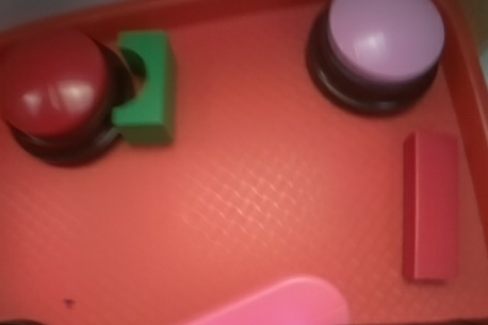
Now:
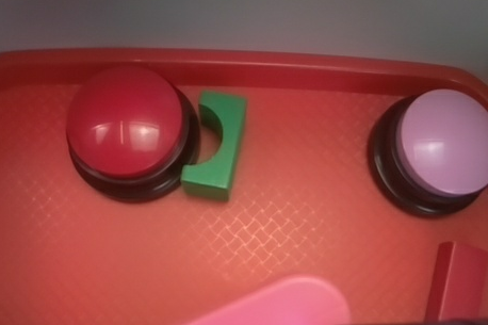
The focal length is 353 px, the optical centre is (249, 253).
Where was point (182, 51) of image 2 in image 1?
[100, 8]
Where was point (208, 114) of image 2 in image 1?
[132, 58]
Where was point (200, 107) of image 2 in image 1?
[123, 53]
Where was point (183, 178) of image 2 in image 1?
[114, 121]
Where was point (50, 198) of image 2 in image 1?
[3, 181]
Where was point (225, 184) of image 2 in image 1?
[160, 120]
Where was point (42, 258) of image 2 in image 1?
[6, 240]
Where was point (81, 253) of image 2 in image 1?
[41, 226]
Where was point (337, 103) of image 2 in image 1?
[267, 23]
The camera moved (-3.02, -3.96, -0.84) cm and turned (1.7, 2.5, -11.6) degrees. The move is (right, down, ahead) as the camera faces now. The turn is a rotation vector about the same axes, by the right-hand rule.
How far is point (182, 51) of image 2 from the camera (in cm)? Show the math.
Same point in image 1: (100, 8)
Lens distortion: too large to triangulate
Depth by eye ≈ 23.5 cm
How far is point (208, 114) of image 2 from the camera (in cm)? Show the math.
Same point in image 1: (132, 58)
Lens distortion: too large to triangulate
Depth by eye ≈ 22.2 cm
